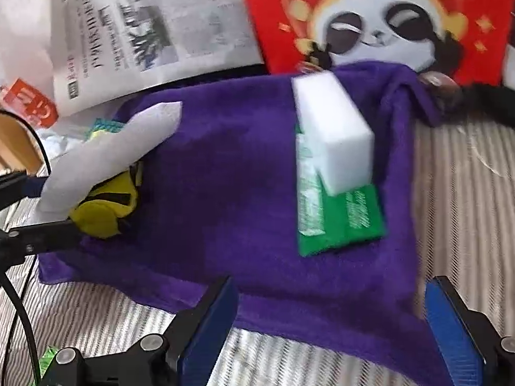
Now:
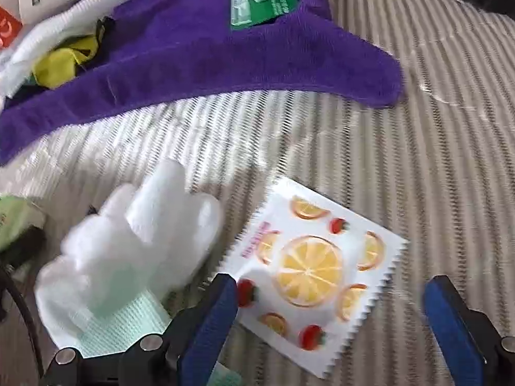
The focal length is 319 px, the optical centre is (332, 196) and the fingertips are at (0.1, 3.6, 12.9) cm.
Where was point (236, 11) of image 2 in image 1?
[304, 203]
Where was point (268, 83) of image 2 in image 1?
[342, 345]
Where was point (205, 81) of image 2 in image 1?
[273, 320]
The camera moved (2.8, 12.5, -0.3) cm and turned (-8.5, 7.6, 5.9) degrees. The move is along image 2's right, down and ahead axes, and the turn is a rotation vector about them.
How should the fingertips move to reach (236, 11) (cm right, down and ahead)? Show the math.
In image 1: (304, 203)
Lens distortion: too large to triangulate
Depth ~ 21.7 cm
Right of the camera ~ -7.7 cm
Down from the camera ~ -14.9 cm
From the fingertips = (right, down, depth) - fingertips = (-7.7, -14.9, 21.7) - (0.1, 3.6, 12.9) = (-7.8, -18.5, 8.8) cm
Between the fingers? no
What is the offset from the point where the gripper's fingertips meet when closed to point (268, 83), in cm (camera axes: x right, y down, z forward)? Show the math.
In image 1: (342, 345)
Lens distortion: too large to triangulate
Depth ~ 17.4 cm
Right of the camera ~ -3.7 cm
Down from the camera ~ -6.6 cm
From the fingertips = (right, down, depth) - fingertips = (-3.7, -6.6, 17.4) - (0.1, 3.6, 12.9) = (-3.8, -10.2, 4.5) cm
Between the fingers? no
